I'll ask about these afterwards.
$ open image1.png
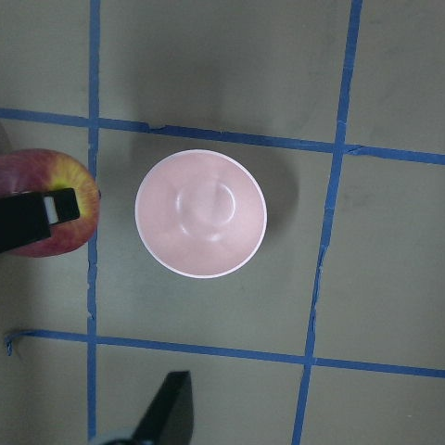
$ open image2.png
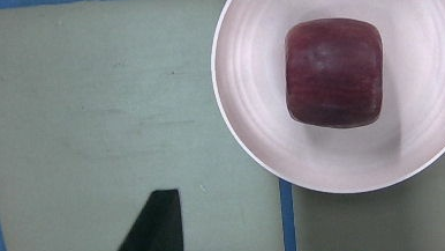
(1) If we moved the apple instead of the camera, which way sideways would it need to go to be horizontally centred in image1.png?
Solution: right
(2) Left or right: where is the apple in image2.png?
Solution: right
